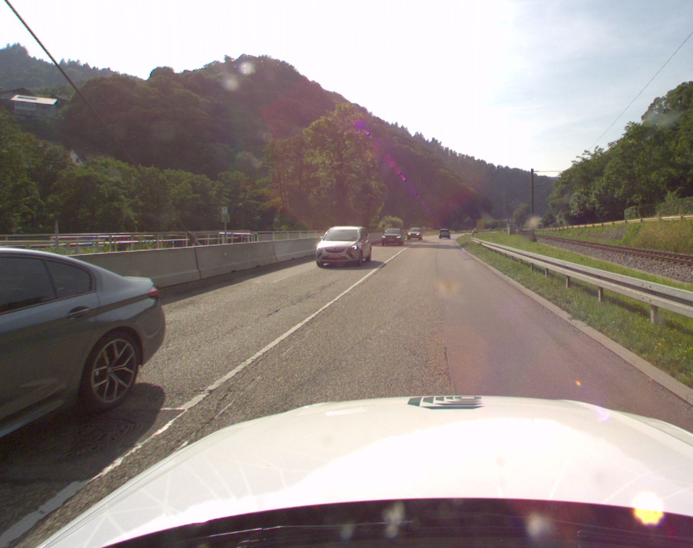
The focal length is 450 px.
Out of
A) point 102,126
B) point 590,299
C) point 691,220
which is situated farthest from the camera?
point 691,220

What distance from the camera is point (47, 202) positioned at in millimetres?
76492

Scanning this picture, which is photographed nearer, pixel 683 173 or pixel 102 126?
pixel 102 126

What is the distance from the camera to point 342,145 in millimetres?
58907

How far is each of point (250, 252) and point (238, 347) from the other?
10.9 meters

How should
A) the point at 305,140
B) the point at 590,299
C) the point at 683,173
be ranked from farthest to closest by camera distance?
the point at 305,140
the point at 683,173
the point at 590,299

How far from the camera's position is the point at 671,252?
21.2 m

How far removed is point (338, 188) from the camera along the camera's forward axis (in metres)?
59.5

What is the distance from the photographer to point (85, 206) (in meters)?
79.2

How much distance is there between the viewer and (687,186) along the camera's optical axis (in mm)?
40344

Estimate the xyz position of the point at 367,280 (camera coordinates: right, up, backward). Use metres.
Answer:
(0.71, -0.19, -13.81)

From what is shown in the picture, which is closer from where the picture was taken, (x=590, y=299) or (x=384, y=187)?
(x=590, y=299)

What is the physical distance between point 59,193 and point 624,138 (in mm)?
89104

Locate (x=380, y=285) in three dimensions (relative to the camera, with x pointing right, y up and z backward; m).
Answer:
(1.02, -0.30, -12.67)

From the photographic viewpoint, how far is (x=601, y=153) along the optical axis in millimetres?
60639

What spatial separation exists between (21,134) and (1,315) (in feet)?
265

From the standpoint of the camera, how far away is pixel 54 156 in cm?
8820

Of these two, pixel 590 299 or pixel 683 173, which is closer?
pixel 590 299

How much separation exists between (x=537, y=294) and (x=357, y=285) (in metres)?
5.23

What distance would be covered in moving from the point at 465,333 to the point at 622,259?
16791 mm

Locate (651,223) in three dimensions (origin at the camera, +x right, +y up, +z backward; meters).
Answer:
(20.46, 3.16, -26.66)

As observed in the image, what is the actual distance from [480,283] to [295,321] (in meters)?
5.96

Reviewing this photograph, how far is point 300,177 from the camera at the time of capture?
187 feet
